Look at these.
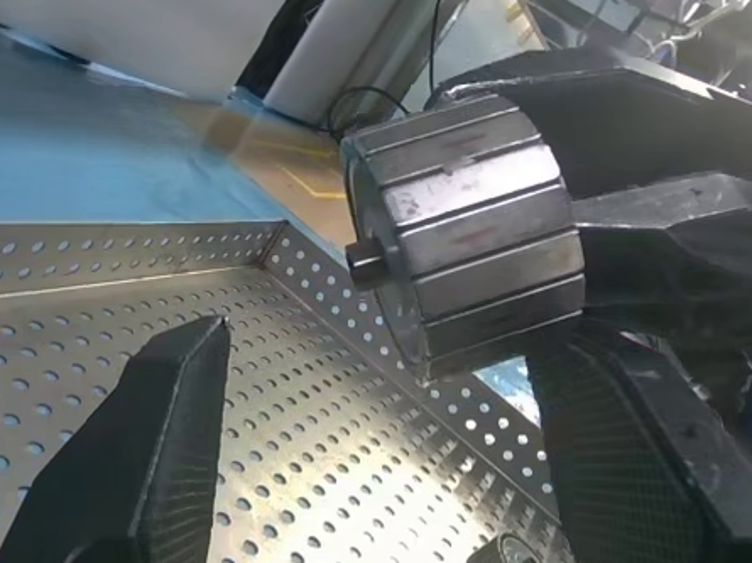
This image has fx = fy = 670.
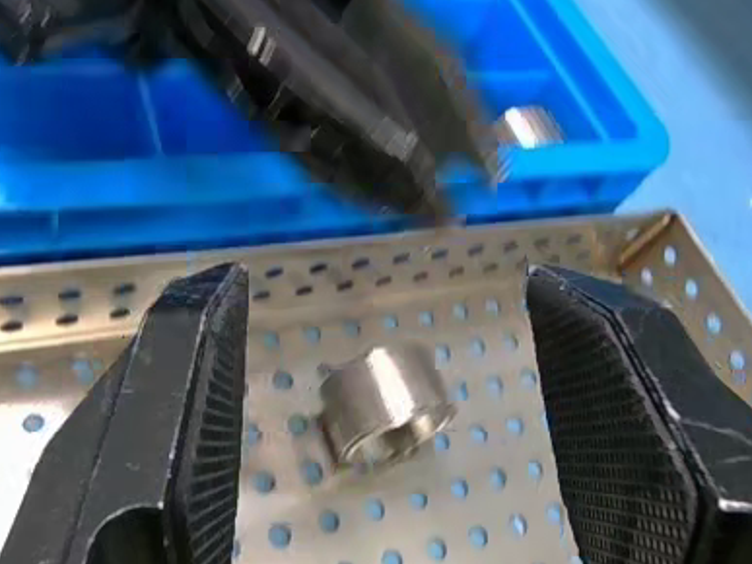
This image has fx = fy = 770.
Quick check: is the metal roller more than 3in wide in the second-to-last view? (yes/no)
No.

